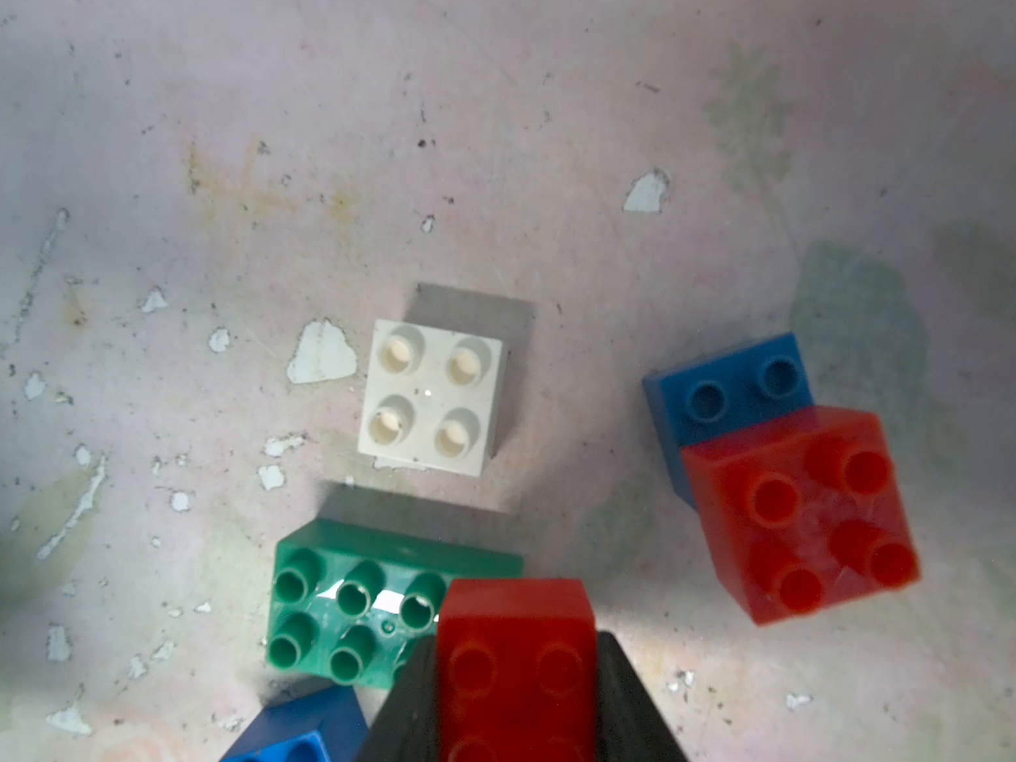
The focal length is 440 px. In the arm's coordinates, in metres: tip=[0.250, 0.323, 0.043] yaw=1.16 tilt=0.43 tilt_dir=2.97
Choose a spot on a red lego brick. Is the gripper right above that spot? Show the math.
Red lego brick: at (517, 646)
Going straight down, the gripper lands at: (505, 647)
Error right in the picture ~ 0.003 m
Error up in the picture ~ 0.007 m
Picture right, in the arm's axes = (cos(yaw), sin(yaw)) = (cos(1.16), sin(1.16)) = (0.399, 0.917)
Picture up, in the arm's axes = (-sin(yaw), cos(yaw)) = (-0.917, 0.399)
Move = error right * picture right + error up * picture up = 0.003 * (0.399, 0.917) + 0.007 * (-0.917, 0.399) = (-0.005, 0.006) m
Target = tip + move = (0.250, 0.323) + (-0.005, 0.006) = (0.245, 0.329) m
Length of the move = sqrt((-0.005)**2 + 0.006**2) = 0.008 m
Lined up (within 0.02 m)? 0.008 < 0.02, so yes
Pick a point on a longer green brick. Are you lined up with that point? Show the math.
Longer green brick: at (342, 605)
Going straight down, the gripper lands at: (505, 647)
Error right in the picture ~ -0.043 m
Error up in the picture ~ 0.000 m
Picture right, in the arm's axes = (cos(yaw), sin(yaw)) = (cos(1.16), sin(1.16)) = (0.399, 0.917)
Picture up, in the arm's axes = (-sin(yaw), cos(yaw)) = (-0.917, 0.399)
Move = error right * picture right + error up * picture up = -0.043 * (0.399, 0.917) + 0.000 * (-0.917, 0.399) = (-0.017, -0.039) m
Target = tip + move = (0.250, 0.323) + (-0.017, -0.039) = (0.233, 0.284) m
Length of the move = sqrt((-0.017)**2 + (-0.039)**2) = 0.043 m
Lined up (within 0.02 m)? 0.043 >= 0.02, so no
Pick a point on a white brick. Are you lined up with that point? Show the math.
White brick: at (431, 398)
Going straight down, the gripper lands at: (505, 647)
Error right in the picture ~ -0.020 m
Error up in the picture ~ 0.049 m
Picture right, in the arm's axes = (cos(yaw), sin(yaw)) = (cos(1.16), sin(1.16)) = (0.399, 0.917)
Picture up, in the arm's axes = (-sin(yaw), cos(yaw)) = (-0.917, 0.399)
Move = error right * picture right + error up * picture up = -0.020 * (0.399, 0.917) + 0.049 * (-0.917, 0.399) = (-0.053, 0.001) m
Target = tip + move = (0.250, 0.323) + (-0.053, 0.001) = (0.197, 0.324) m
Length of the move = sqrt((-0.053)**2 + 0.001**2) = 0.053 m
Lined up (within 0.02 m)? 0.053 >= 0.02, so no
